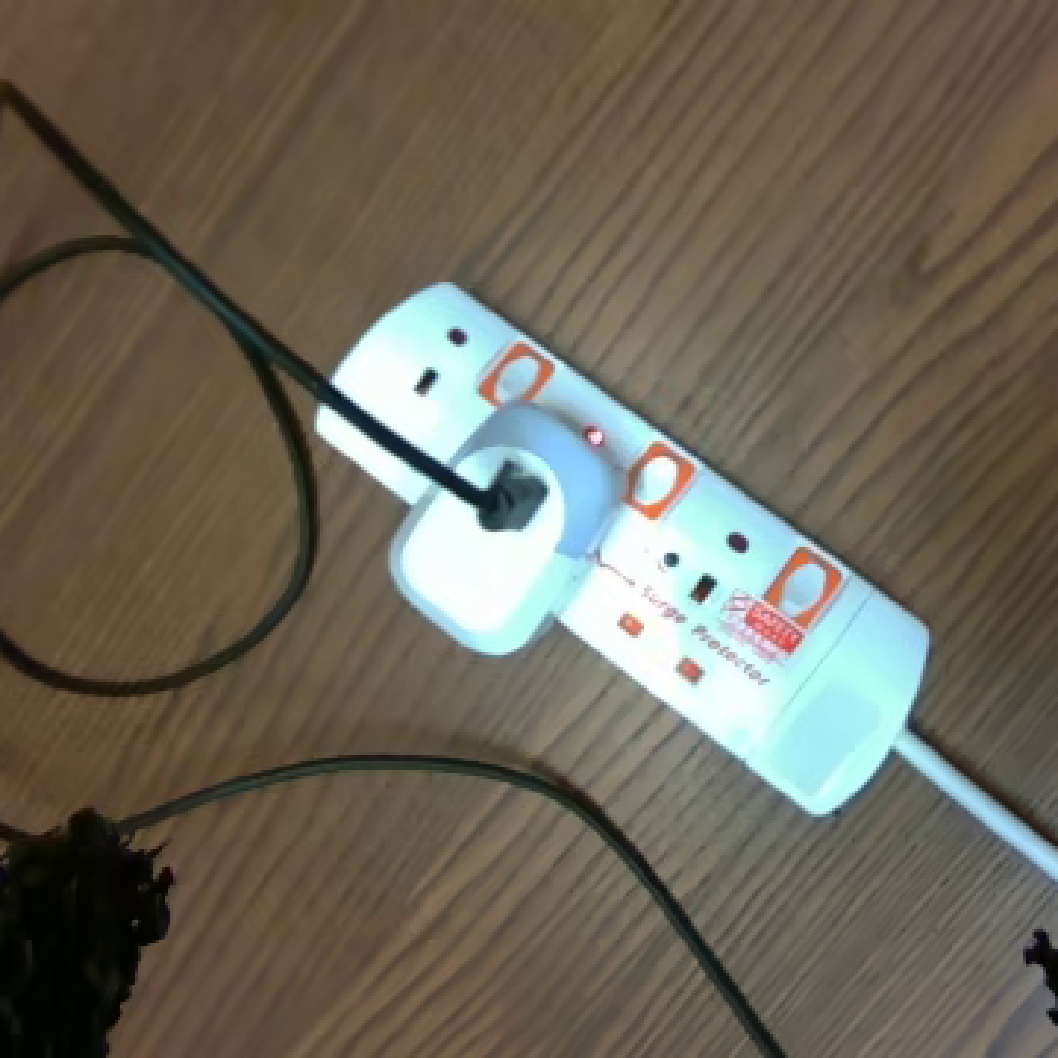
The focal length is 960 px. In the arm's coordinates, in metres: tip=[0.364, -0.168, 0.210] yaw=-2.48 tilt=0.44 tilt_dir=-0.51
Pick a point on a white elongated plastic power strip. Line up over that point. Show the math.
White elongated plastic power strip: at (742, 621)
Where the gripper would land: (731, 627)
Error right in the picture ≈ 0.003 m
Error up in the picture ≈ 0.001 m
Picture right, in the arm's axes = (cos(yaw), sin(yaw)) = (cos(-2.48), sin(-2.48)) = (-0.789, -0.614)
Picture up, in the arm's axes = (-sin(yaw), cos(yaw)) = (0.614, -0.789)
Move = error right · picture right + error up · picture up = 0.003 · (-0.789, -0.614) + 0.001 · (0.614, -0.789) = (-0.002, -0.003) m
Goal = tip + move = (0.364, -0.168) + (-0.002, -0.003) = (0.362, -0.171) m
Distance to move = √((-0.002)² + (-0.003)²) = 0.004 m
Lined up before moving (within 0.02 m)? 0.004 < 0.02, so yes
